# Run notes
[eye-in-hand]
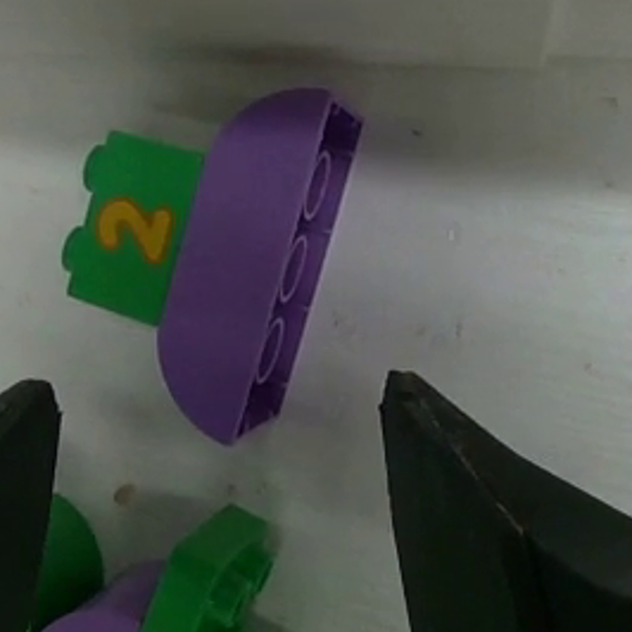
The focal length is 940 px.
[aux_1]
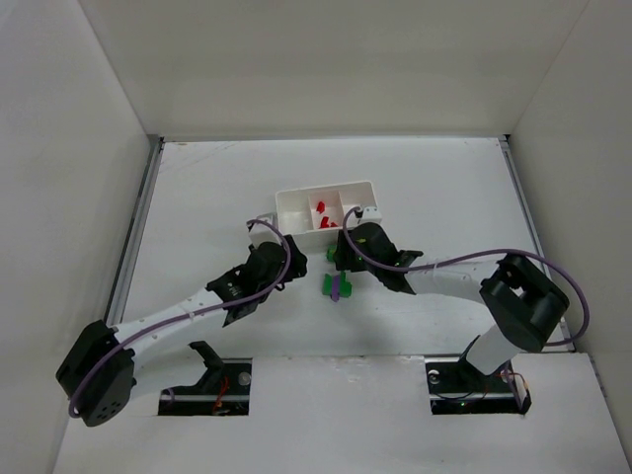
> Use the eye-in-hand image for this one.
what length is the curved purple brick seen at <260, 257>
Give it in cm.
6.1 centimetres or so.
